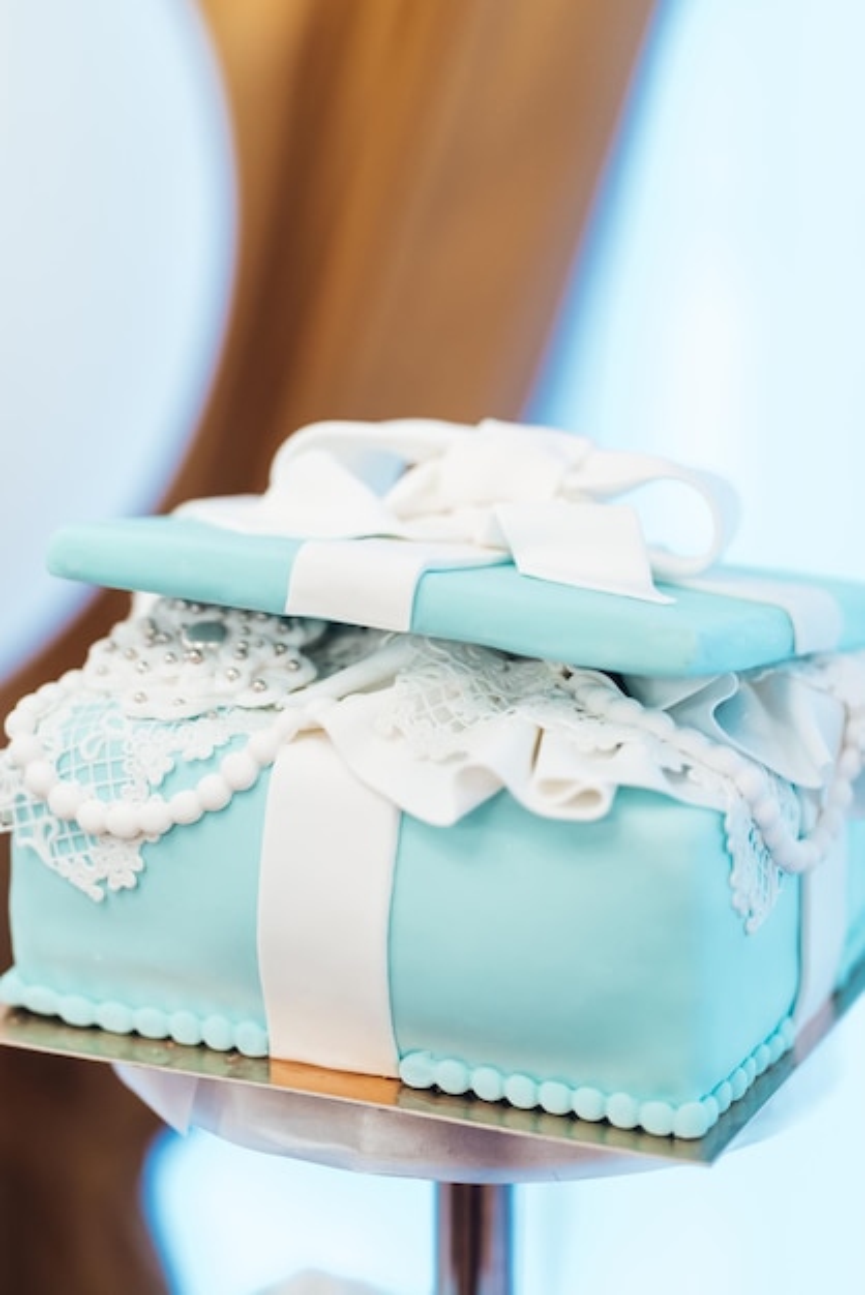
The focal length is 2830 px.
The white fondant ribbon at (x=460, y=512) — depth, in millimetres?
812
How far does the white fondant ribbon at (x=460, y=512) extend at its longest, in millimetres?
155
